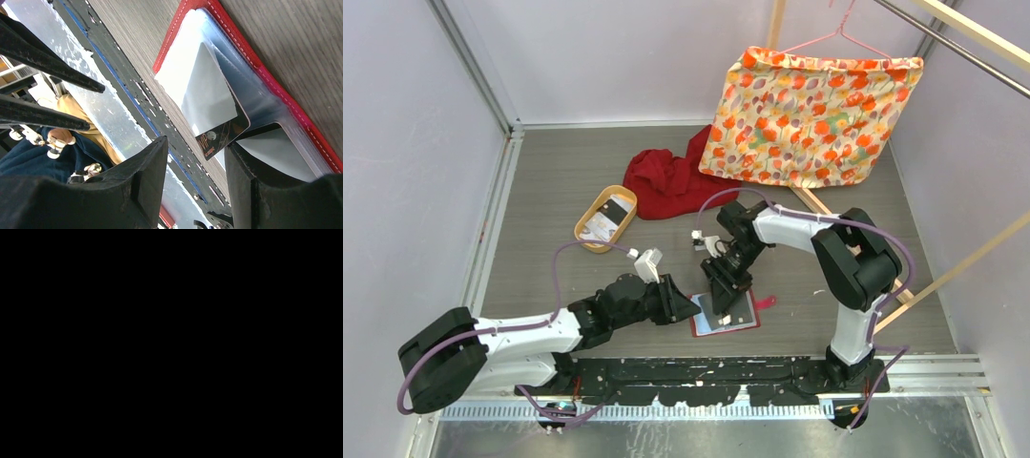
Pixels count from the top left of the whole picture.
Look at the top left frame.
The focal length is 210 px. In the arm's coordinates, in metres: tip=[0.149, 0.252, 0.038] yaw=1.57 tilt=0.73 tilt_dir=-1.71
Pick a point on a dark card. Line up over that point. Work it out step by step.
Dark card: pixel (223, 132)
Going straight down, the gripper lands at: (204, 134)
Offset right in the picture ≈ 0.016 m
Offset up in the picture ≈ 0.016 m
Picture right, in the arm's axes = (cos(yaw), sin(yaw)) = (cos(1.57), sin(1.57)) = (0.001, 1.000)
Picture up, in the arm's axes = (-sin(yaw), cos(yaw)) = (-1.000, 0.001)
Move = offset right · picture right + offset up · picture up = 0.016 · (0.001, 1.000) + 0.016 · (-1.000, 0.001) = (-0.016, 0.016) m
Goal = tip + move = (0.149, 0.252) + (-0.016, 0.016) = (0.133, 0.268) m
Length of the move = √((-0.016)² + 0.016²) = 0.023 m
Already lined up (within 0.02 m)? 0.023 ≥ 0.02, so no
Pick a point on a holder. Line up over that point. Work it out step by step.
Holder: pixel (286, 98)
Going straight down, the gripper lands at: (204, 134)
Offset right in the picture ≈ 0.042 m
Offset up in the picture ≈ 0.047 m
Picture right, in the arm's axes = (cos(yaw), sin(yaw)) = (cos(1.57), sin(1.57)) = (0.001, 1.000)
Picture up, in the arm's axes = (-sin(yaw), cos(yaw)) = (-1.000, 0.001)
Move = offset right · picture right + offset up · picture up = 0.042 · (0.001, 1.000) + 0.047 · (-1.000, 0.001) = (-0.047, 0.042) m
Goal = tip + move = (0.149, 0.252) + (-0.047, 0.042) = (0.102, 0.294) m
Length of the move = √((-0.047)² + 0.042²) = 0.063 m
Already lined up (within 0.02 m)? 0.063 ≥ 0.02, so no
